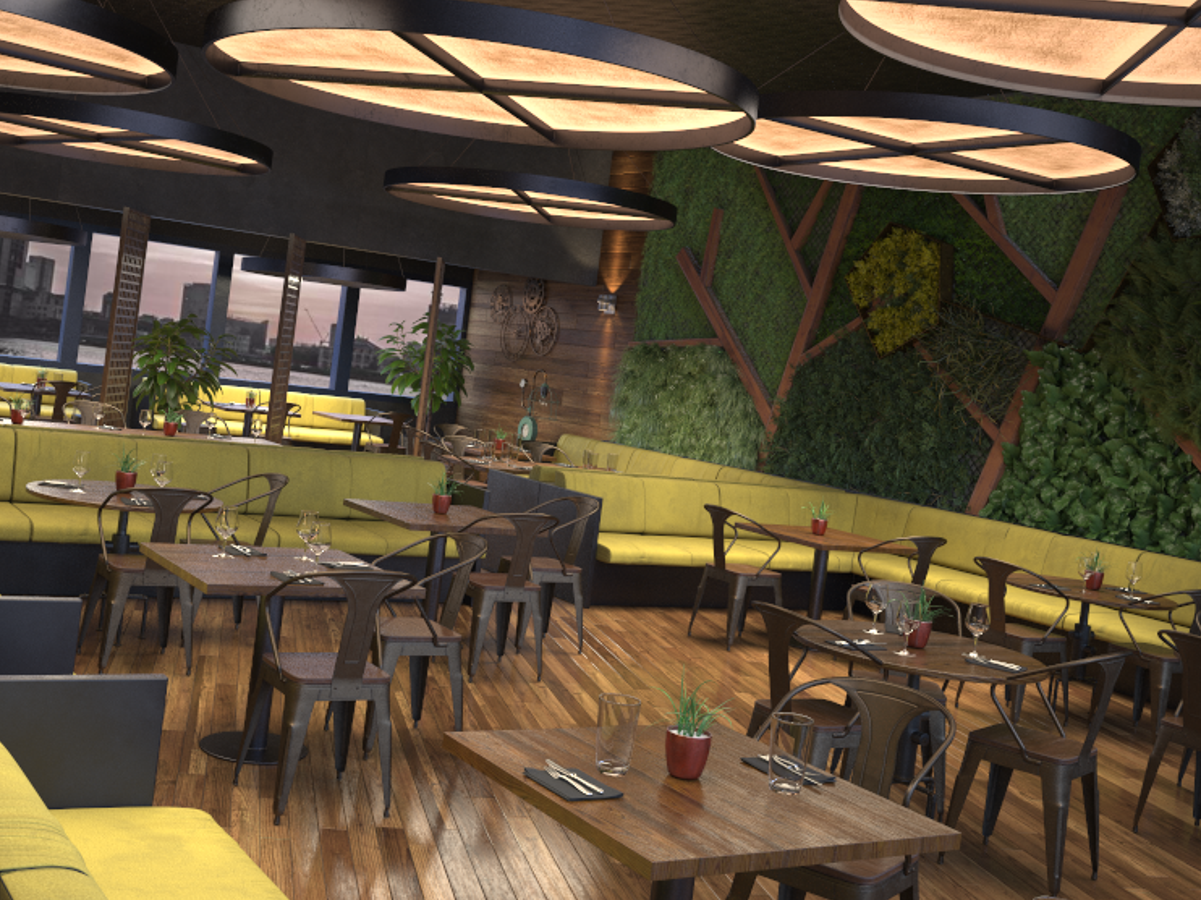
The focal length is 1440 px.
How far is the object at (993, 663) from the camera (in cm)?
561.2
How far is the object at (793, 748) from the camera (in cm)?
347.9
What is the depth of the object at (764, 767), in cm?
364.5
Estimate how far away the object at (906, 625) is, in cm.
562.5
